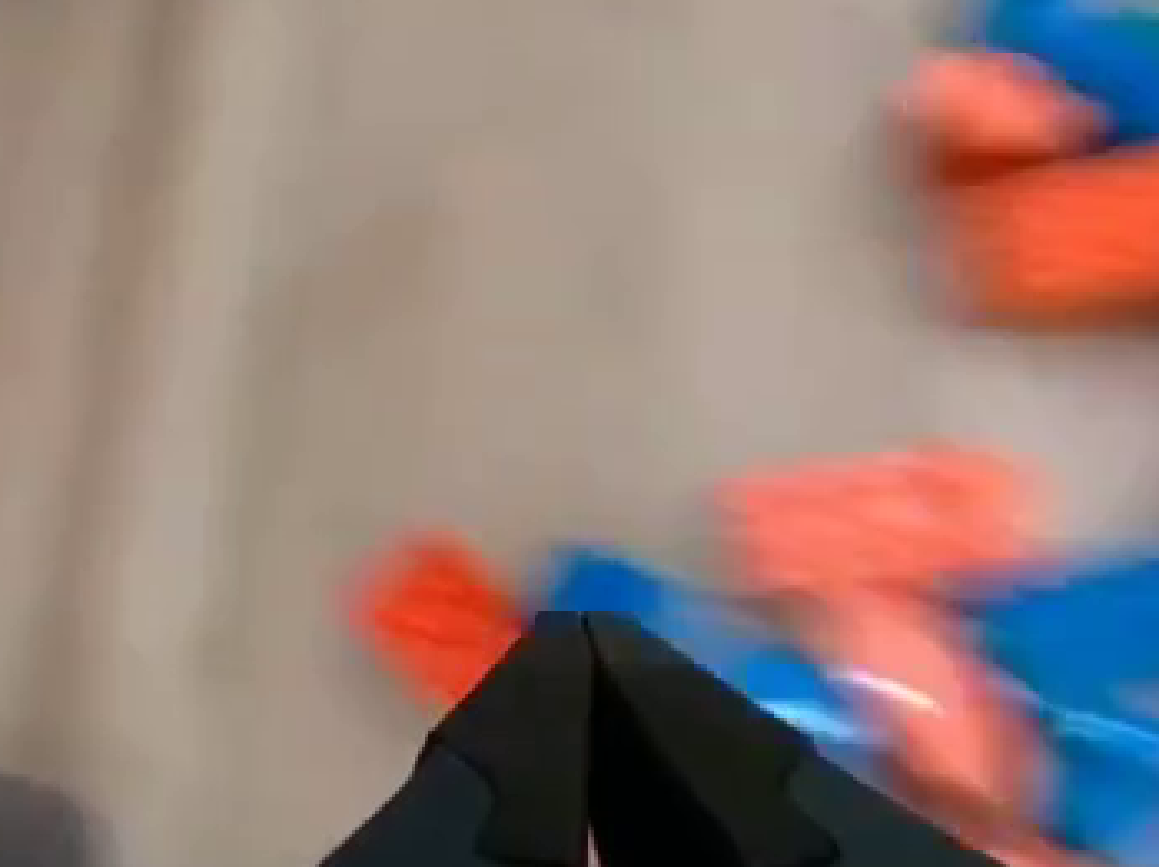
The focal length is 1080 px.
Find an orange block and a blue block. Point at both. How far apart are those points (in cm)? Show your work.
Orange block: pixel (1127, 234), depth: about 25.8 cm
Blue block: pixel (602, 582), depth: about 26.0 cm
Difference across the image: about 15.2 cm
Depth difference = 26.0 - 25.8 = 0.2 cm
Total distance = sqrt(difference across the image^2 + depth difference^2) = sqrt(15.2^2 + 0.2^2) = 15.2 cm
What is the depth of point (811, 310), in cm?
30.3
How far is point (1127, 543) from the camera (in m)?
0.267
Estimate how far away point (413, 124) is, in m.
0.348
